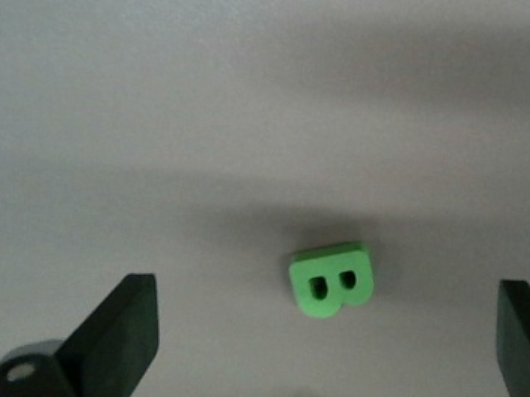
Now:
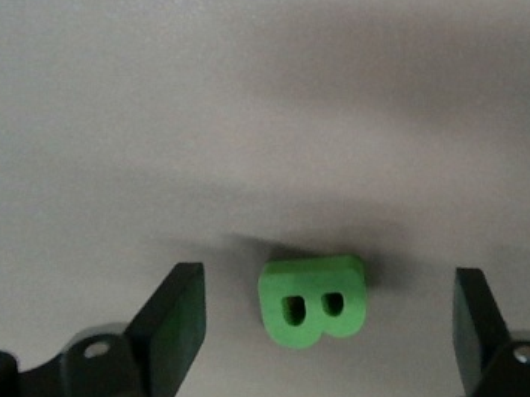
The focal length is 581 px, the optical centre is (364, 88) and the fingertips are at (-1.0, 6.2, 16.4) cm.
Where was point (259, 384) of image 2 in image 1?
[296, 349]
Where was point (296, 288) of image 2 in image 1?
[318, 270]
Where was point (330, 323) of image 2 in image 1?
[347, 295]
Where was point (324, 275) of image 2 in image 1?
[340, 258]
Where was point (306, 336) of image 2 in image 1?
[329, 307]
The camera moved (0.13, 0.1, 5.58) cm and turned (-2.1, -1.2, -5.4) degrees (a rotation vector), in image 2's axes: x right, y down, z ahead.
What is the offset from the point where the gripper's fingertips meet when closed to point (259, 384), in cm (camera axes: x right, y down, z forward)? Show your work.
In image 1: (296, 349)
Lens distortion: small
Without the rotation = (296, 349) rotated by (2.1, 1.2, 5.4) degrees = (286, 316)
Disparity in y = 316 - 384 = -68 px
Pixels from centre = 316 - 88 = 228 px
Depth = (focal length * move down - pixels from centre * move ahead) / disparity = (581 * 0.1 - 228 * 5.58) / (-68) = (58.1 - 1272.24) / (-68) = -1214.14 / (-68) = 17.9 cm
Right of the camera ~ -3.3 cm
Down from the camera ~ 9.3 cm
From the fingertips = (right, down, depth) - fingertips = (-3.3, 9.3, 17.9) - (-1.0, 6.2, 16.4) = (-2.3, 3.1, 1.5) cm
Between the fingers? no
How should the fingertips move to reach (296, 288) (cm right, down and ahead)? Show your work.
In image 1: (318, 270)
Lens distortion: small
Without the rotation = (318, 270) rotated by (2.1, 1.2, 5.4) degrees = (315, 242)
Disparity in y = 242 - 288 = -46 px
Pixels from centre = 242 - 88 = 154 px
Depth = (focal length * move down - pixels from centre * move ahead) / disparity = (581 * 0.1 - 154 * 5.58) / (-46) = (58.1 - 859.32) / (-46) = -801.22 / (-46) = 17.4 cm
Right of the camera = (x - centre x) * depth / focal length = (296 - 364) * 17.4 / 581 = -2.0 cm
Down from the camera = (y - centre y) * depth / focal length = (288 - 88) * 17.4 / 581 = 6.0 cm
From the fingertips = (right, down, depth) - fingertips = (-2.0, 6.0, 17.4) - (-1.0, 6.2, 16.4) = (-1.0, -0.2, 1.0) cm
Between the fingers? maybe
